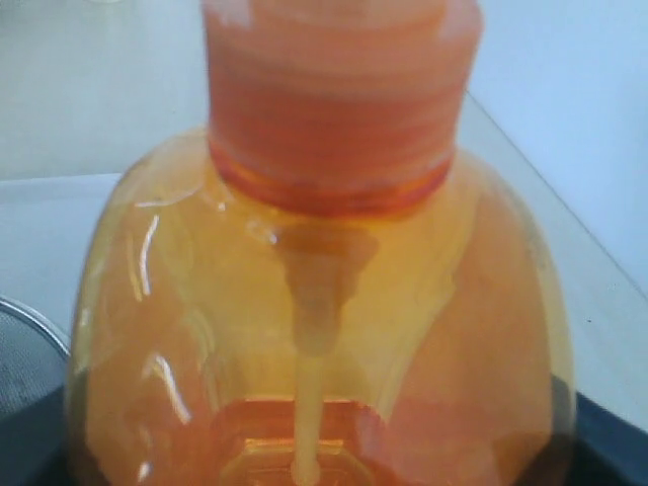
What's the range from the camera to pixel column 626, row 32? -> The depth is 0.331 m.
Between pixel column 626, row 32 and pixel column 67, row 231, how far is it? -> About 0.404 m apart.
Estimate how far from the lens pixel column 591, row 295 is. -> Estimated at 0.339 m.
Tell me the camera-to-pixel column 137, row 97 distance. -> I'd say 0.512 m.
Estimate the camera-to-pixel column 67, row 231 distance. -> Somewhere near 0.357 m.
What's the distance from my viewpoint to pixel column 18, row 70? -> Approximately 0.538 m.
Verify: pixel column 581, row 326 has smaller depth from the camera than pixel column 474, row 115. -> Yes.
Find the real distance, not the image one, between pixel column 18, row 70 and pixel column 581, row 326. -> It comes to 0.582 m.
